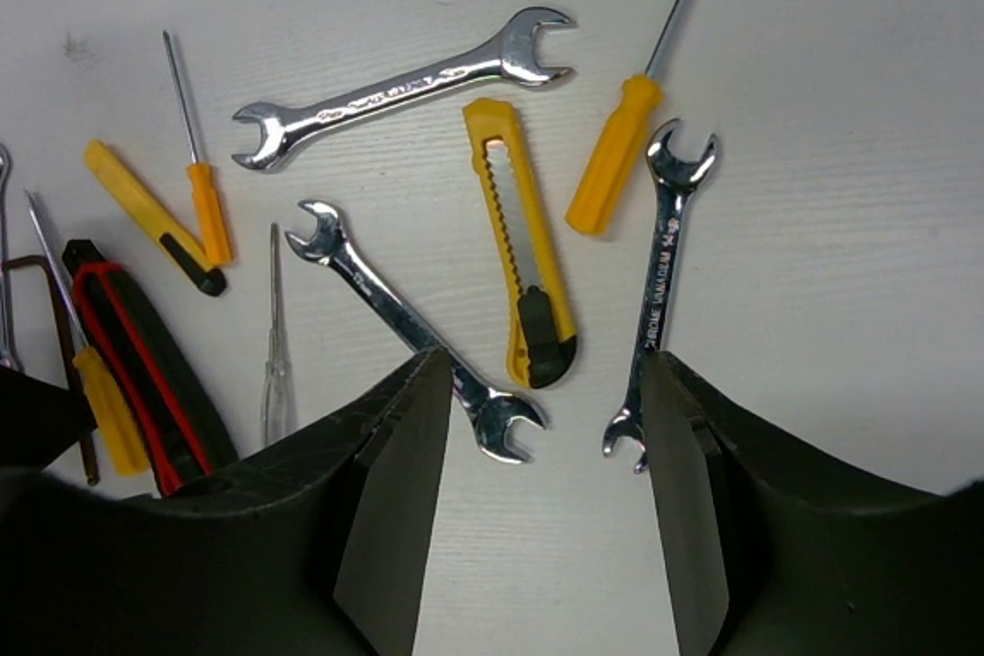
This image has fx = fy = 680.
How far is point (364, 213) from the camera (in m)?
0.314
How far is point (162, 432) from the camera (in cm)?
32.2
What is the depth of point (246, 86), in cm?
32.5
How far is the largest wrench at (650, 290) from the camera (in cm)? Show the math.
Real span ~ 12.2 cm
Edge pixels: (617, 439), (680, 160)
Span in pixels = sqrt((680 - 617)**2 + (439 - 160)**2) = 286 px
Depth = focal length * real span / span in pixels = 680 * 12.2 / 286 = 29.0 cm
